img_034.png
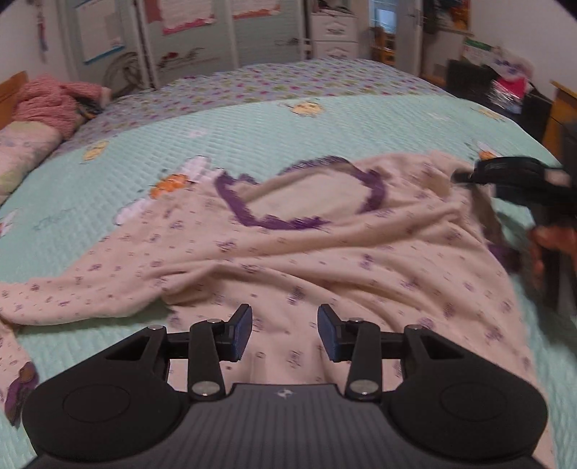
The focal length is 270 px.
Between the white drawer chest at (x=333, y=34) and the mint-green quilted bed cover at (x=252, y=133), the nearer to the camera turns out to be the mint-green quilted bed cover.
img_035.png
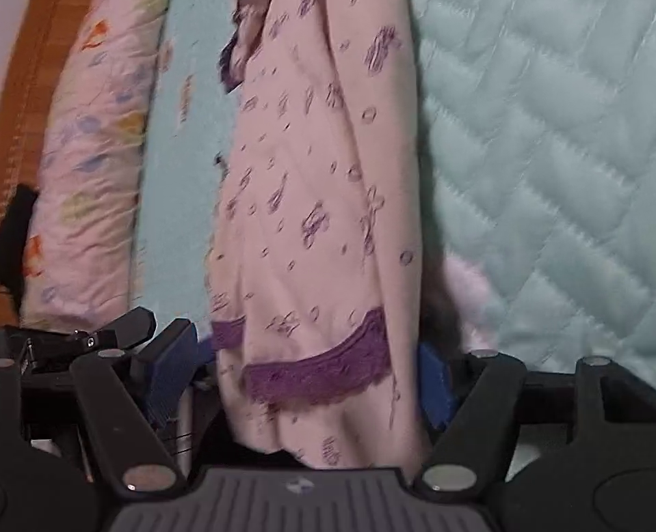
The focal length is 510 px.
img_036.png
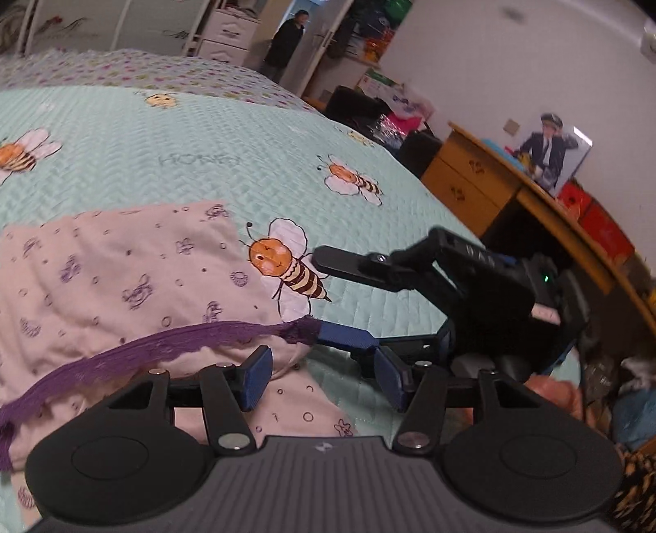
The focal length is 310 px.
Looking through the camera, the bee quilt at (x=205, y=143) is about 16.2 inches away.
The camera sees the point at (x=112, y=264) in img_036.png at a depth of 5.9 inches.
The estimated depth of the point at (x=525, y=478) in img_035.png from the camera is 2.3 inches.
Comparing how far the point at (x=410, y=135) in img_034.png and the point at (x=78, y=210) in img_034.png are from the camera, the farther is the point at (x=410, y=135) in img_034.png.
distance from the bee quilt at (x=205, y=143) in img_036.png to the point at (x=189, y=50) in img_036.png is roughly 76.4 inches
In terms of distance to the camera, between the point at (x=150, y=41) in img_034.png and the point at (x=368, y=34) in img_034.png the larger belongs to the point at (x=368, y=34) in img_034.png.
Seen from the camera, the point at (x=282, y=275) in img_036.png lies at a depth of 10.6 inches.
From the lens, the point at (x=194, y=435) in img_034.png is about 1.7 inches away.
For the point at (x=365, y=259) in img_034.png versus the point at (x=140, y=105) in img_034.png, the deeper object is the point at (x=140, y=105) in img_034.png.
